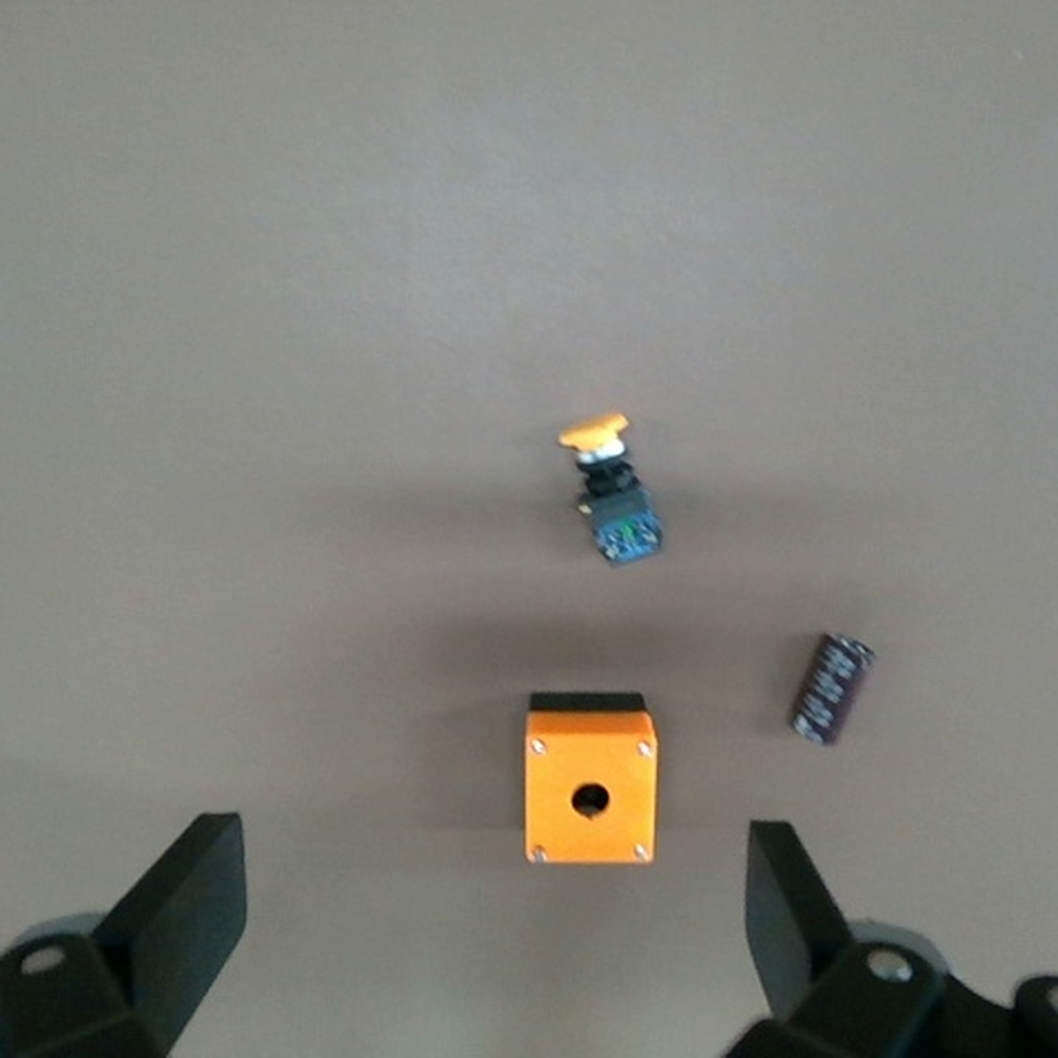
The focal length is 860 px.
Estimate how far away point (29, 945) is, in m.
0.117
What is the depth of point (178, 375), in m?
0.491
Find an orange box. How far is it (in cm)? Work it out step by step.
Position in the image: (591, 741)
Edge pixels: (591, 695), (591, 861)
Size in the image = 861 - 695 = 166 px
Physical size: about 9.5 cm
Depth = focal length * physical size / size in the image = 860 * 9.5 / 166 = 49.2 cm
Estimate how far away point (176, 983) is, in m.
0.125
